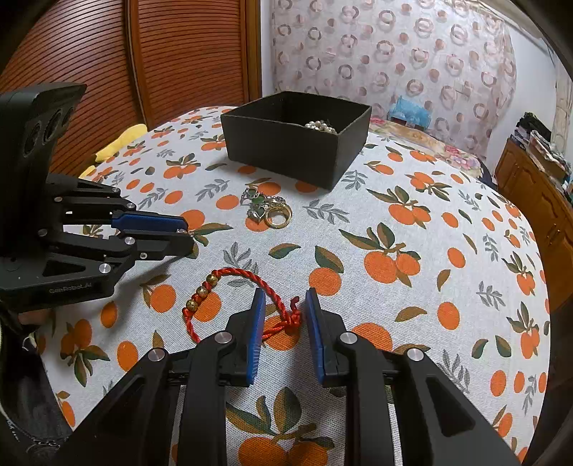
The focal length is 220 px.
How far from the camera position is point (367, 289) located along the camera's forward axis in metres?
0.13

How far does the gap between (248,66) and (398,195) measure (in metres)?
1.38

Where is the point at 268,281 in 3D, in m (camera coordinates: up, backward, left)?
(-0.025, -0.139, 0.011)

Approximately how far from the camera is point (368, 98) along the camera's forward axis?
159.6 cm

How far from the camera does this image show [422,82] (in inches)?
48.46

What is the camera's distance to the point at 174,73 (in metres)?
0.68

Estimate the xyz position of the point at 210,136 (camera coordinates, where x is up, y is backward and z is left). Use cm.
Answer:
(16.0, -29.3, 11.4)

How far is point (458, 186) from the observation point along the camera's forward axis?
0.21 m

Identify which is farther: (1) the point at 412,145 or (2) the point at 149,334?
(1) the point at 412,145

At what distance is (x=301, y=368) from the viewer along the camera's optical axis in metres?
0.10

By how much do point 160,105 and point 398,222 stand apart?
1027 mm

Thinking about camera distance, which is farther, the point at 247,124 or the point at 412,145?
the point at 412,145

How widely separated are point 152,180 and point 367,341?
0.27 metres

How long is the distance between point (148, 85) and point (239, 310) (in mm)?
1000

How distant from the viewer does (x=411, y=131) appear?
104.9cm

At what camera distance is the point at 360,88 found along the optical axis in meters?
1.56

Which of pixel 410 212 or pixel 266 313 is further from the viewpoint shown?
pixel 410 212
